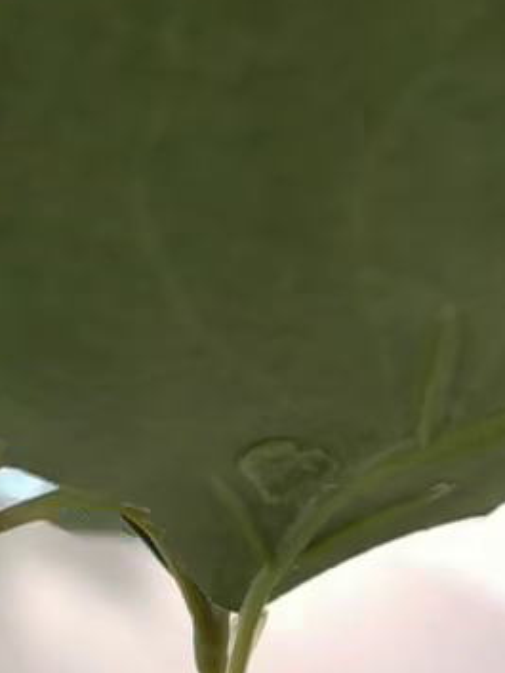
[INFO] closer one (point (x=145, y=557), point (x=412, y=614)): Point (x=412, y=614)
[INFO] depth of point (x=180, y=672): 11in
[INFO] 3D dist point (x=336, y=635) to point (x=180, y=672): 3in
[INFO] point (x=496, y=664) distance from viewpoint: 10in
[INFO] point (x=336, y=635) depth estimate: 11in
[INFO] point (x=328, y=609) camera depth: 11in
